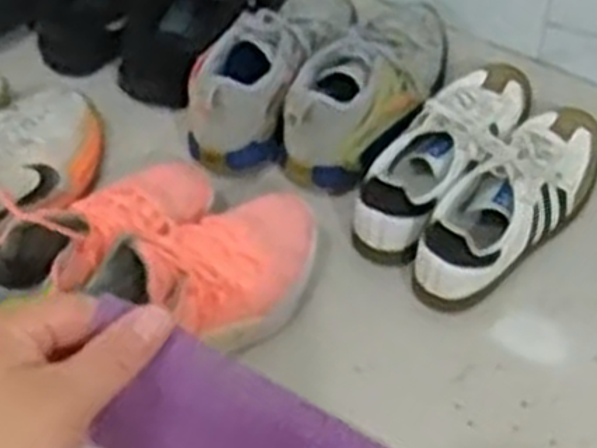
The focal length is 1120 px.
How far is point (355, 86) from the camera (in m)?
1.19
